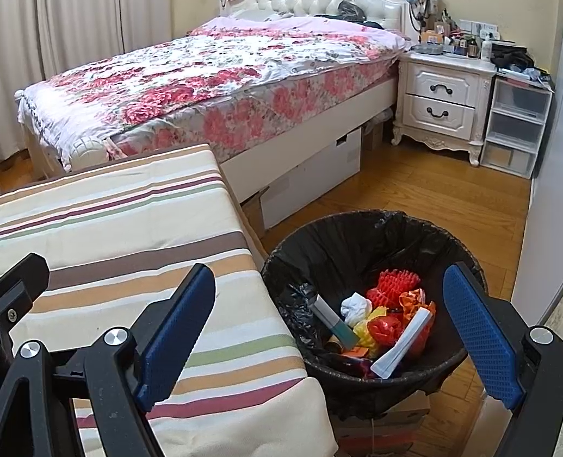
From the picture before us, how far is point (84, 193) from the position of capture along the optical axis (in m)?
0.447

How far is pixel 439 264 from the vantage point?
43.4 centimetres

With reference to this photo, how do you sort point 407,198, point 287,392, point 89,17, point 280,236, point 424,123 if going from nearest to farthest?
point 287,392 → point 280,236 → point 407,198 → point 424,123 → point 89,17

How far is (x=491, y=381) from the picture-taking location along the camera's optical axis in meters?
0.069

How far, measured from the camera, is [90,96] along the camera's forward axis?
2.928 feet

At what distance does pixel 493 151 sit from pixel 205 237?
1734 millimetres

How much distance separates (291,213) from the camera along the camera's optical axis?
140.5 centimetres

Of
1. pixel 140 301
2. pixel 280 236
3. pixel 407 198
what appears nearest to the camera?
pixel 140 301

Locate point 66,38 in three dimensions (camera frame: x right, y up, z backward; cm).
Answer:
(-189.7, 146.7, -206.0)

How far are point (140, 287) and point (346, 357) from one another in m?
0.231

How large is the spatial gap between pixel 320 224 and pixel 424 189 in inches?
46.91

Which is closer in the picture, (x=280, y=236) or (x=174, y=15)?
(x=280, y=236)

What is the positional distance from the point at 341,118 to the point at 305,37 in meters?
0.553

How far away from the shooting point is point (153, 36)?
8.880 feet

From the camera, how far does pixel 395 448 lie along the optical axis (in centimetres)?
62.0

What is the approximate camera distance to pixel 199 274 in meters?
0.108

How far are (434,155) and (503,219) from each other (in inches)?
24.77

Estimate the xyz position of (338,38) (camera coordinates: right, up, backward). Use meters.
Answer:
(0.256, 0.909, -1.413)

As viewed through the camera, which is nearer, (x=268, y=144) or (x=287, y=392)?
(x=287, y=392)

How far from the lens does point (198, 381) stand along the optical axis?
22.1cm

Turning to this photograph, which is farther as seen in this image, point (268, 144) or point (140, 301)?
point (268, 144)

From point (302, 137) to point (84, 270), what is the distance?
101.4 cm

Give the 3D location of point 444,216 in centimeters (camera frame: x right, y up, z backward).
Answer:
(69.1, 4.0, -131.2)
